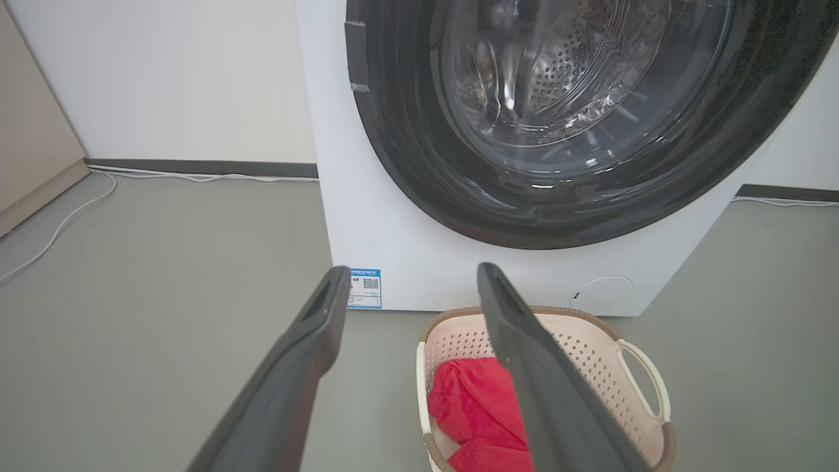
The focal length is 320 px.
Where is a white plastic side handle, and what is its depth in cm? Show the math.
Location: (421, 348)
Opposite edges: (419, 343), (425, 433)
Size in the image = √((425 − 419)² + (433 − 343)²) = 90 px
Physical size ≈ 11.5 cm
Depth = focal length × physical size / size in the image = 320 × 11.5 / 90 = 40.9 cm
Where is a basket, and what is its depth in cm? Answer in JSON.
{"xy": [455, 338], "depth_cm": 54.8}
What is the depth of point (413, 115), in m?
0.40
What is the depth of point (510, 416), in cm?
45.9
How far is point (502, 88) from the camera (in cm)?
42.0
